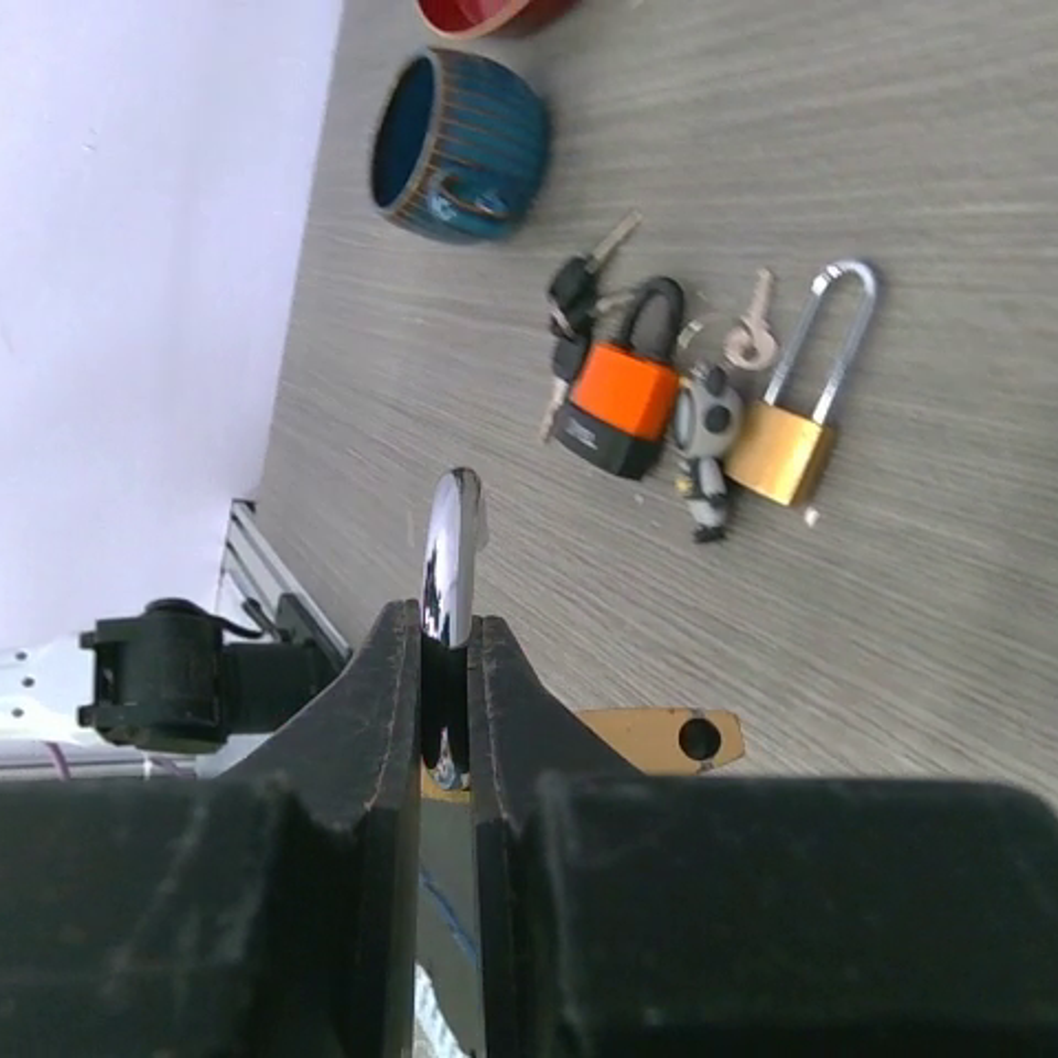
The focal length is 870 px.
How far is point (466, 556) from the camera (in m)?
0.13
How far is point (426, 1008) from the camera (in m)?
0.44
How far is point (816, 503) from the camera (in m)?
0.26
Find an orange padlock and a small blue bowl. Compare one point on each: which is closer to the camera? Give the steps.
Orange padlock: pixel (618, 408), depth ≈ 31.5 cm
Small blue bowl: pixel (461, 142), depth ≈ 38.0 cm
Comparison: 31.5 < 38.0
Answer: orange padlock
